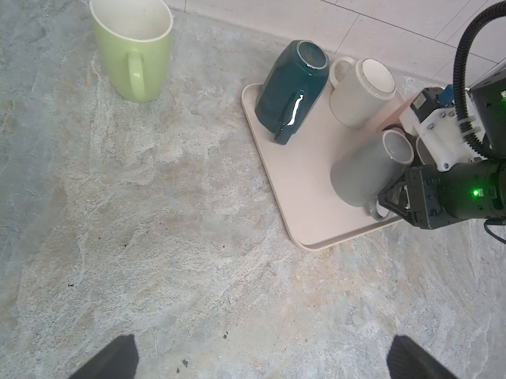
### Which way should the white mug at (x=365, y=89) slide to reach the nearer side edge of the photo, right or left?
right

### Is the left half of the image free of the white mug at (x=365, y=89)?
yes

